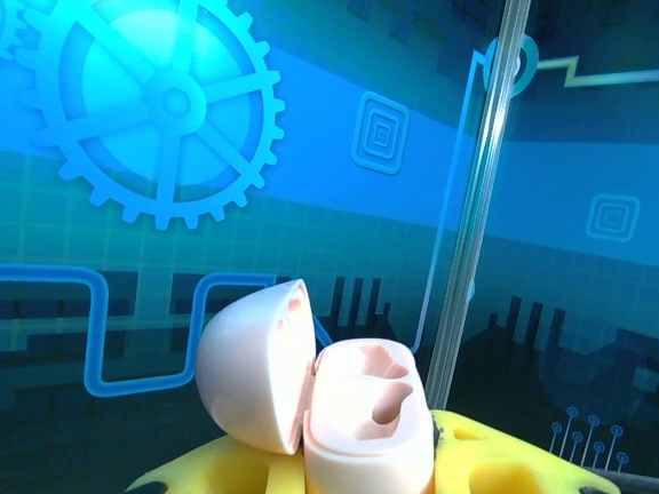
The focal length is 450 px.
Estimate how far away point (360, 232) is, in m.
0.745
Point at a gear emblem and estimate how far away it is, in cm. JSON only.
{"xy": [155, 97], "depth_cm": 48.9}
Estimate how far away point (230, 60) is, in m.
0.537
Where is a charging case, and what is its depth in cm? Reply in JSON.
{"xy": [354, 399], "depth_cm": 7.3}
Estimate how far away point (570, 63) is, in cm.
80.2
